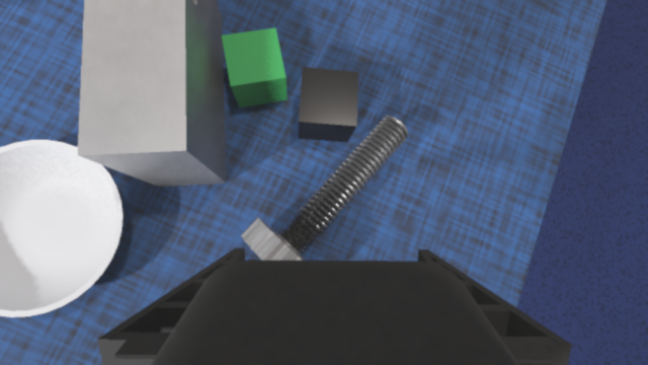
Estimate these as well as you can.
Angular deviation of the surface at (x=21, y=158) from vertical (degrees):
31°
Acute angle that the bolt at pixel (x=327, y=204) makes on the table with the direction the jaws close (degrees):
48°
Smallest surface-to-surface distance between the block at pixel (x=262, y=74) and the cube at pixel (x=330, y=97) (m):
0.009 m
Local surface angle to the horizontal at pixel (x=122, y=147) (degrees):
1°
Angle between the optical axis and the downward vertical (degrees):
11°
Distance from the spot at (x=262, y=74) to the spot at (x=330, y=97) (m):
0.043 m
